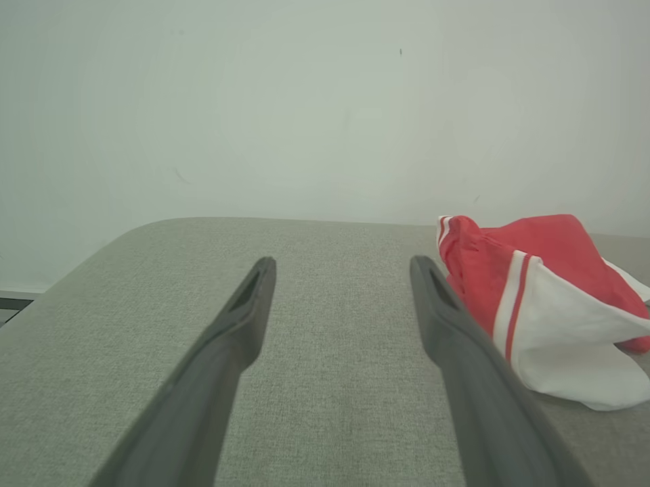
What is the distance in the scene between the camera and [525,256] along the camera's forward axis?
19.3 centimetres

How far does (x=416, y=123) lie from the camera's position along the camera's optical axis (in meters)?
0.590

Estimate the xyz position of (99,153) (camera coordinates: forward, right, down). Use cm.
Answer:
(64.0, -42.8, -17.3)

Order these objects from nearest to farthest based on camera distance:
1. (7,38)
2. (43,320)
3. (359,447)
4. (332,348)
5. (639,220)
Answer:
(359,447) → (332,348) → (43,320) → (7,38) → (639,220)

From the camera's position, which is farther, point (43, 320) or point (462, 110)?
point (462, 110)

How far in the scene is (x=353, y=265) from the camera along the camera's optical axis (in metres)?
0.365

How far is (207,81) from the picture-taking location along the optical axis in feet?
1.911

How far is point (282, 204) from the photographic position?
0.662m

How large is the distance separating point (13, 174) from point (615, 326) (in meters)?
0.952

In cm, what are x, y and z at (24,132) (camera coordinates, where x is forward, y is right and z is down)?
(63.2, -57.2, -21.3)

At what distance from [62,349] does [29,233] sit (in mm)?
629

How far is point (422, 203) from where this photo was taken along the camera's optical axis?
64.9 cm

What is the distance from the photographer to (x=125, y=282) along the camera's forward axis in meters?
0.349

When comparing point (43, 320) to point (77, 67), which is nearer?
point (43, 320)

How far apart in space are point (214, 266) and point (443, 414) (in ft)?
0.888

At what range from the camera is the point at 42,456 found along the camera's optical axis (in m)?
0.189

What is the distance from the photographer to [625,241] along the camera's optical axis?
1.529 ft

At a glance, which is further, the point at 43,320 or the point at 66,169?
the point at 66,169

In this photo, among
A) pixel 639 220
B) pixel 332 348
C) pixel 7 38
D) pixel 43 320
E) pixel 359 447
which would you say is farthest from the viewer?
pixel 639 220

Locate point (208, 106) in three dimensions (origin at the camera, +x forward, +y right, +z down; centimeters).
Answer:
(59.8, -20.5, -24.4)

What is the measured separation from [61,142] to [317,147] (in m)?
0.488

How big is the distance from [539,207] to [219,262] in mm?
616

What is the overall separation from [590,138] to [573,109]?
0.224 ft
